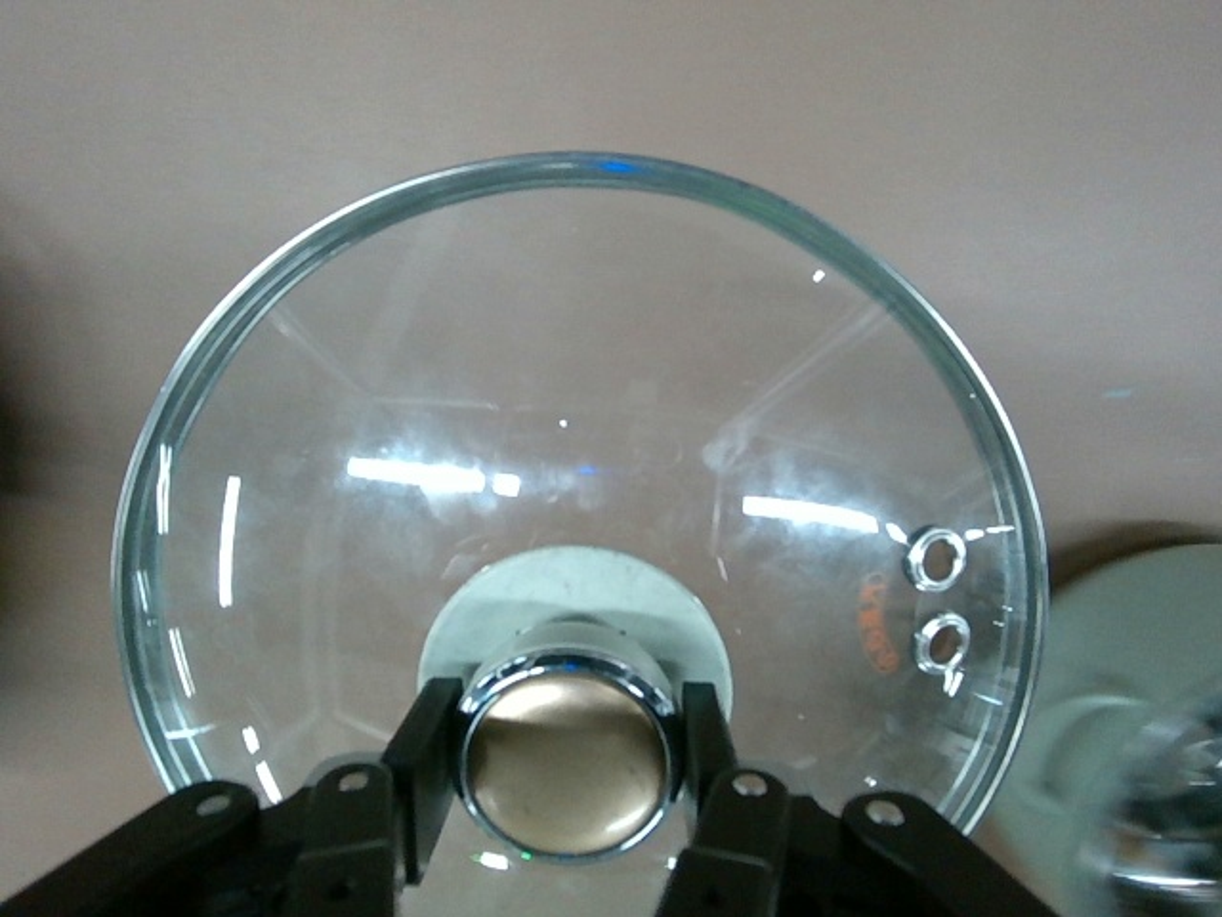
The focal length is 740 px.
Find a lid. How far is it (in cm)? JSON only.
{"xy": [298, 539], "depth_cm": 21.9}
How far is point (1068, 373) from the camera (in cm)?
43.7
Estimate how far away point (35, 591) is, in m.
0.494
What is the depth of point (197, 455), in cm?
19.5
